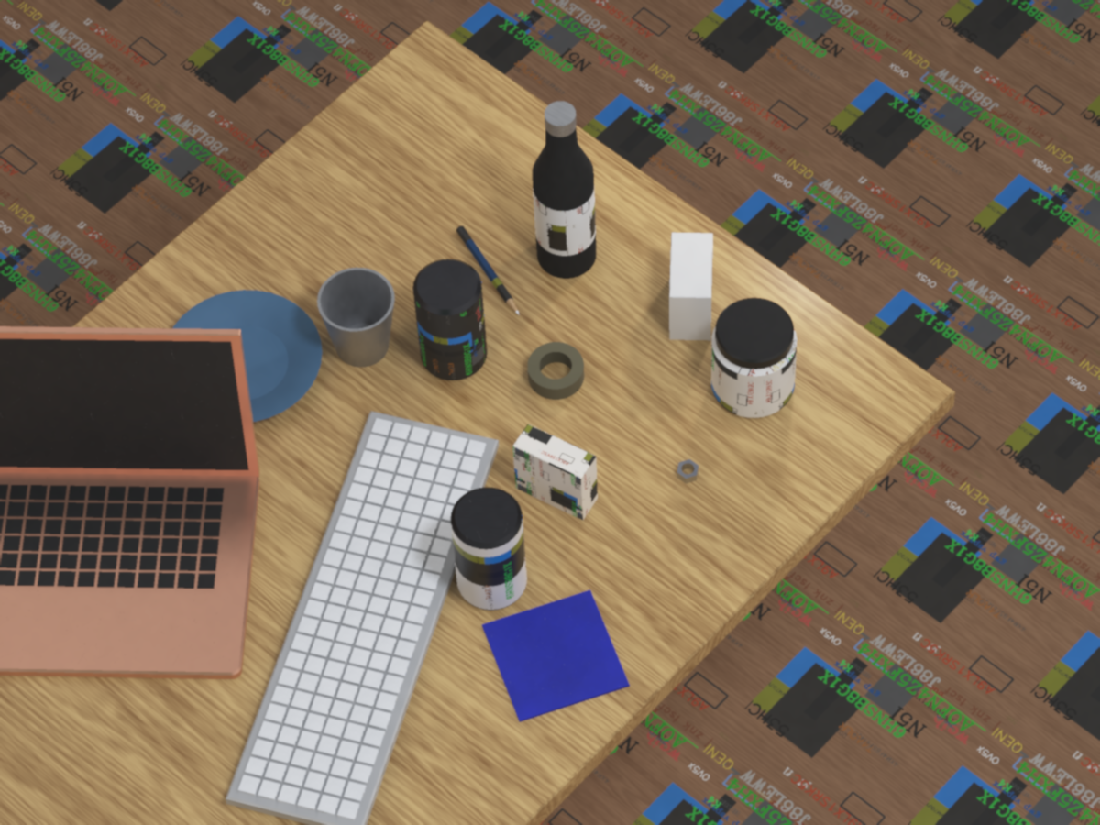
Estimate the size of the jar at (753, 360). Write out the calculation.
Physical span ~ 11.9 cm
Opposite edges: (753, 298), (753, 417)
Span in the image = 417 - 298 = 119 px
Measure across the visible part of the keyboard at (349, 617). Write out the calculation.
Physical span ~ 13.1 cm
Opposite edges: (300, 600), (428, 645)
Span in the image = sqrt((428 - 300)**2 + (645 - 600)**2) = 136 px
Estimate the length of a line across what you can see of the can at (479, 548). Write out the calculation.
Physical span ~ 6.4 cm
Opposite edges: (454, 551), (523, 545)
Span in the image = sqrt((523 - 454)**2 + (551 - 545)**2) = 69 px
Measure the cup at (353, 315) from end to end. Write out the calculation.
Physical span ~ 9.4 cm
Opposite edges: (348, 363), (359, 268)
Span in the image = sqrt((359 - 348)**2 + (363 - 268)**2) = 96 px
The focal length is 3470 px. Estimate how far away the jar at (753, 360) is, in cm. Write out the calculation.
Depth = focal length * physical span / span in the image = 3470 * 11.9 / 119 = 347.0 cm
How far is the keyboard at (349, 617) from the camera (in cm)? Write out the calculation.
Depth = focal length * physical span / span in the image = 3470 * 13.1 / 136 = 334.2 cm
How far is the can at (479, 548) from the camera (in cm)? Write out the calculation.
Depth = focal length * physical span / span in the image = 3470 * 6.4 / 69 = 321.9 cm
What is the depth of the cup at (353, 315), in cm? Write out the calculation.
Depth = focal length * physical span / span in the image = 3470 * 9.4 / 96 = 339.8 cm
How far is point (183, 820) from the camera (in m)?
3.159
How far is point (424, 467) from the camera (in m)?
3.335
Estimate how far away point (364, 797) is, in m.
3.151
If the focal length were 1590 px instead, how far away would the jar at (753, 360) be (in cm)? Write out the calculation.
Depth = focal length * physical span / span in the image = 1590 * 11.9 / 119 = 159.0 cm
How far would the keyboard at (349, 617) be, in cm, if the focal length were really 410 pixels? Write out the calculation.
Depth = focal length * physical span / span in the image = 410 * 13.1 / 136 = 39.5 cm
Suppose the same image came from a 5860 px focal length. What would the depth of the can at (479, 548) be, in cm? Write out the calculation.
Depth = focal length * physical span / span in the image = 5860 * 6.4 / 69 = 543.5 cm
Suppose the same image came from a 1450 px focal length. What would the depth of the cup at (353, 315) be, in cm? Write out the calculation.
Depth = focal length * physical span / span in the image = 1450 * 9.4 / 96 = 142.0 cm
